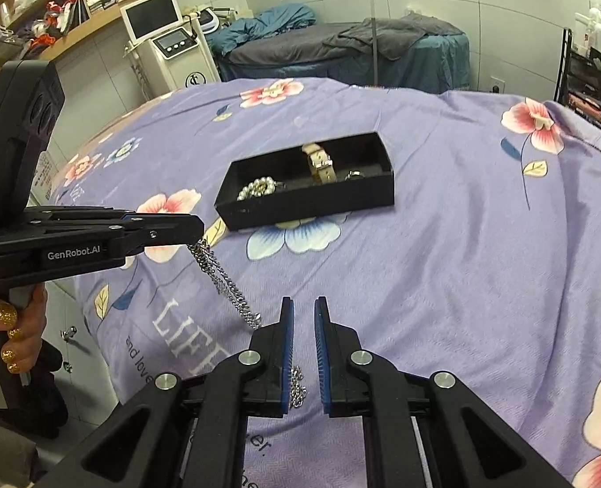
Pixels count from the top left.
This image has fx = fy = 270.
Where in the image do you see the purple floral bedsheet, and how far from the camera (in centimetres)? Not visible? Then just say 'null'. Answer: <479, 258>, 19.6 cm
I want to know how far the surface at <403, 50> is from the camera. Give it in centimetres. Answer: 71.7 cm
